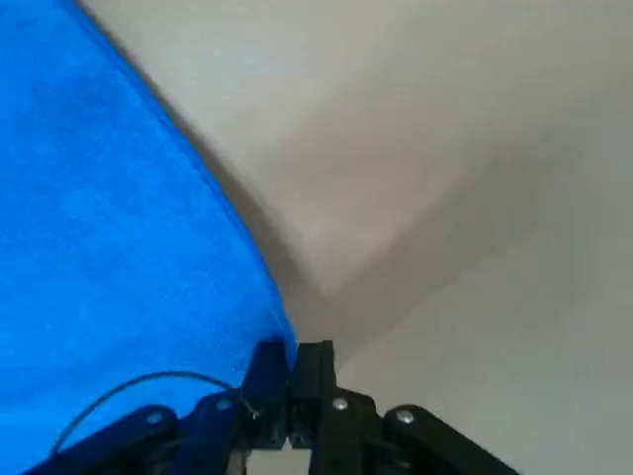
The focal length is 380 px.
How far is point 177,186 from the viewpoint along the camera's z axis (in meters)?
0.168

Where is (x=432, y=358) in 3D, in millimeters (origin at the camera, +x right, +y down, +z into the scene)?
(58, 61, 197)

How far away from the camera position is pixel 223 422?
0.305 ft

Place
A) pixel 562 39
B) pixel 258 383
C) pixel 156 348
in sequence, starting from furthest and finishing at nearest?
pixel 156 348 → pixel 562 39 → pixel 258 383

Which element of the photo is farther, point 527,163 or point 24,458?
point 24,458

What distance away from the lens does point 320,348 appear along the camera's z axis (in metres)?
0.141

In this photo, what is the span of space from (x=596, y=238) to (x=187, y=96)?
0.194m

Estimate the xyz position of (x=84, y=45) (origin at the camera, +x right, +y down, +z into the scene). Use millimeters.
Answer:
(-95, -79, 153)

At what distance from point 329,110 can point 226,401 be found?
118mm

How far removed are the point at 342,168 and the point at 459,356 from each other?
0.374 feet

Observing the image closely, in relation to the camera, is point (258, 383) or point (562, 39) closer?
point (258, 383)

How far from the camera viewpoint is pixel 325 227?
0.579ft

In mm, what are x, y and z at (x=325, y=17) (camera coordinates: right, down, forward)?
(2, -88, 150)

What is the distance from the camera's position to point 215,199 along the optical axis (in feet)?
0.555

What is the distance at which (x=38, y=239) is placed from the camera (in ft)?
0.583

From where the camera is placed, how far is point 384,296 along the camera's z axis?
0.187 m

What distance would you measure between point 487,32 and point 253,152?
106 millimetres

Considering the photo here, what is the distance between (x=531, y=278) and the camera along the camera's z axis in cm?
18.2

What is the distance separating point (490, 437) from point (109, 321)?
21.3 cm

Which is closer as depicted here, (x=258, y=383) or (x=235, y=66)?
(x=258, y=383)

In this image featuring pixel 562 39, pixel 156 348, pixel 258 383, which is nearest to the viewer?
pixel 258 383

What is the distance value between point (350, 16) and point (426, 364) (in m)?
0.166

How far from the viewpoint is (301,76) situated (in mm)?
157
